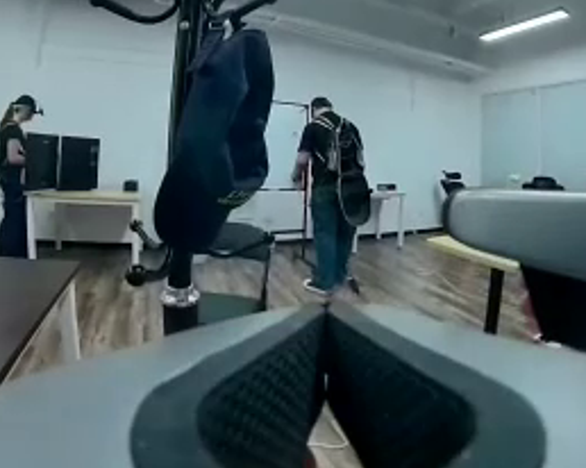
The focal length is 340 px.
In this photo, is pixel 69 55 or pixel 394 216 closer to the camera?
pixel 69 55

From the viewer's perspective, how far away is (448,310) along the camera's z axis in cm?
272.6

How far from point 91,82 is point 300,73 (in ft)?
8.01

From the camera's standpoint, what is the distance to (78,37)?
2.99 metres

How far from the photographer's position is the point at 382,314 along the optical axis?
10.6cm

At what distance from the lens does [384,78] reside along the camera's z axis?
13.983 feet

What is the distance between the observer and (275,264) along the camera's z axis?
3766 millimetres

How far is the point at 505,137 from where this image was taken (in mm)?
4542

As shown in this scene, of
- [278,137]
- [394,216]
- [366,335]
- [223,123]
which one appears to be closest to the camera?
[366,335]

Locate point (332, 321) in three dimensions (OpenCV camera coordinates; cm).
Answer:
(1.2, 2.7, 10.9)

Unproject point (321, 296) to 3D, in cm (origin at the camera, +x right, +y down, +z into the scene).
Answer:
(24.1, 54.5, 304.4)

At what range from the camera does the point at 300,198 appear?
4010 millimetres

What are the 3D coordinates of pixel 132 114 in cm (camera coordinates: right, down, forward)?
(-176.3, -121.2, 338.7)

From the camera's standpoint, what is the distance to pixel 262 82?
0.35 m

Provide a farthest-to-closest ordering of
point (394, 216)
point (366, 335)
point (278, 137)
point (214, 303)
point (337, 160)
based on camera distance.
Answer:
point (394, 216), point (278, 137), point (337, 160), point (214, 303), point (366, 335)

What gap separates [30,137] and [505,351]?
131.18 inches

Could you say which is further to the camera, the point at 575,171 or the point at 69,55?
the point at 575,171

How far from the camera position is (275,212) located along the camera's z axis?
3.97 meters

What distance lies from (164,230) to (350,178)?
8.269 ft

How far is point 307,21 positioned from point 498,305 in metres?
3.43

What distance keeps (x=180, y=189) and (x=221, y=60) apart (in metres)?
0.14

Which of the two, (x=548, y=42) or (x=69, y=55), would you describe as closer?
(x=69, y=55)

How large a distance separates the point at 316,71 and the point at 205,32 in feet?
13.04
